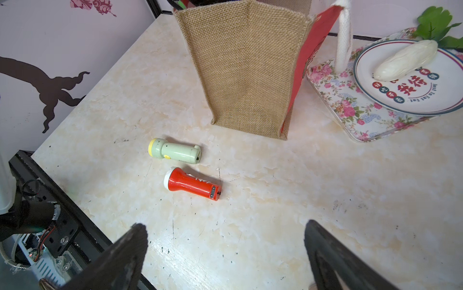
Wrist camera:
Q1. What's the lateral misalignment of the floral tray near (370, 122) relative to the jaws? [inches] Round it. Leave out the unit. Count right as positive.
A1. +12

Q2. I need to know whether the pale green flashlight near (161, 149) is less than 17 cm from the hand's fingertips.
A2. No

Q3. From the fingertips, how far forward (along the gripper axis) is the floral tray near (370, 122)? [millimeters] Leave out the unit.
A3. 265

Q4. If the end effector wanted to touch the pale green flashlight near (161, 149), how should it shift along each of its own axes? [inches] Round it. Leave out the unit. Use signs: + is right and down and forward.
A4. [-6, +4, +10]

